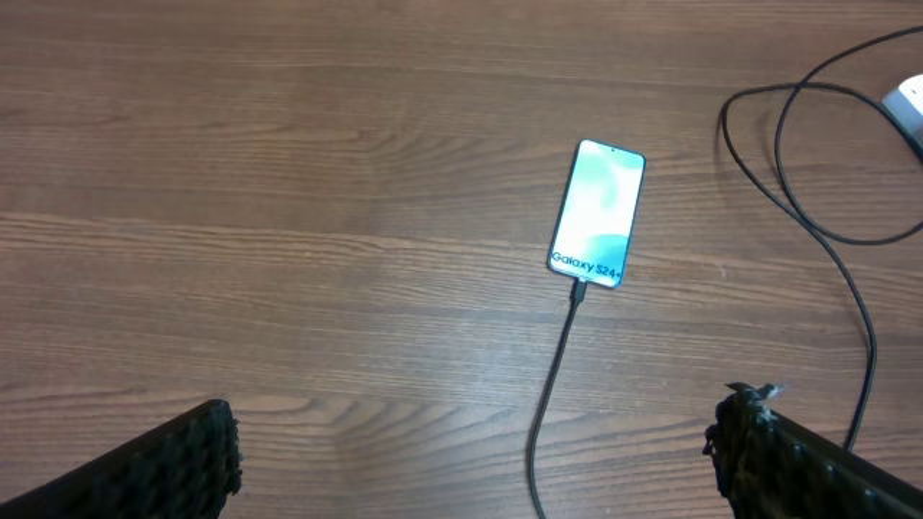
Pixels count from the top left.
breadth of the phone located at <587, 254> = 0.073m.
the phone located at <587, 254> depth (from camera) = 0.474m.
